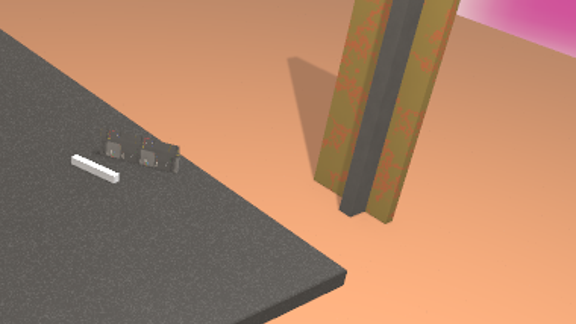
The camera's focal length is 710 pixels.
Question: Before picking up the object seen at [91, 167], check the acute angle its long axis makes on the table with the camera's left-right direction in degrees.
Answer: 28

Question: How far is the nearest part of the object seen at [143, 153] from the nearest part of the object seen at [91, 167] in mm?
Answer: 47

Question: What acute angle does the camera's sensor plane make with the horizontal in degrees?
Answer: 64

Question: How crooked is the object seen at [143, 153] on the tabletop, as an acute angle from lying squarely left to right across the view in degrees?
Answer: 10

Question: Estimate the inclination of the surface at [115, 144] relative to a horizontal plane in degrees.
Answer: 90

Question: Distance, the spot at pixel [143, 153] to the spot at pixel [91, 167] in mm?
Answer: 91

